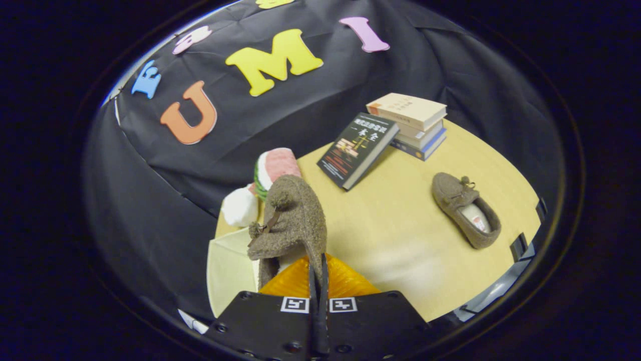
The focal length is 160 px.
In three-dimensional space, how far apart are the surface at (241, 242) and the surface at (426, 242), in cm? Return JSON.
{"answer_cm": 44.5}
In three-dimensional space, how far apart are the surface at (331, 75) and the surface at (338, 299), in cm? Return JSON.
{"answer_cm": 78.5}
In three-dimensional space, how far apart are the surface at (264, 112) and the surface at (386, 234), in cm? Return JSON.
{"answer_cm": 70.2}
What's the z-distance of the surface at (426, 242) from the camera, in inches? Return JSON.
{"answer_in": 11.0}
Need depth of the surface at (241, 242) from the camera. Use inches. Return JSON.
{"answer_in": 13.6}
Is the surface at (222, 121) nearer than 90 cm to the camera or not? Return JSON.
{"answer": true}
